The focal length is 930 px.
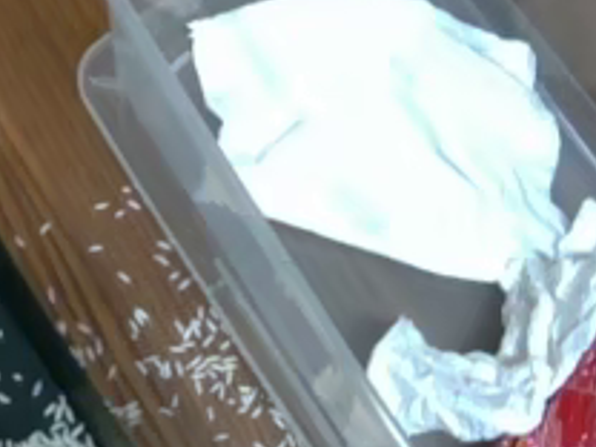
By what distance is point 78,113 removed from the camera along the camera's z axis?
1.326 feet

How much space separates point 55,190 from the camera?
1.285 feet

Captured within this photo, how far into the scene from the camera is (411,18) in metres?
0.423

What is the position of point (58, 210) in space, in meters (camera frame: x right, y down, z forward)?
(-0.103, -0.006, 0.389)

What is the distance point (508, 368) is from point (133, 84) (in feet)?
0.587

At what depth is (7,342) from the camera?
1.195 feet

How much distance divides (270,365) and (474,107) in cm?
13.9

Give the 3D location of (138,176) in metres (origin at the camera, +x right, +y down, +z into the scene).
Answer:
(-0.070, -0.020, 0.400)

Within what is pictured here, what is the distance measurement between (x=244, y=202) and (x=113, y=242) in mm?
105

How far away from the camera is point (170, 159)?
386 millimetres

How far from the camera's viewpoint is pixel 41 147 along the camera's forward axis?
15.59 inches

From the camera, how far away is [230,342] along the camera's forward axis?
388mm

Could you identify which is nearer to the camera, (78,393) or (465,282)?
(78,393)

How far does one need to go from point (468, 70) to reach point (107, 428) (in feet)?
0.704

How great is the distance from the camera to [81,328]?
37.7cm

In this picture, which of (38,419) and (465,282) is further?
(465,282)

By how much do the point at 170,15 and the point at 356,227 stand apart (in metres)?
0.125

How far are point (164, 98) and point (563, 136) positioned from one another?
209 mm

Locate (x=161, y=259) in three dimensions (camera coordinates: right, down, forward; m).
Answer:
(-0.059, 0.015, 0.393)

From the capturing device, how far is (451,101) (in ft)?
1.361
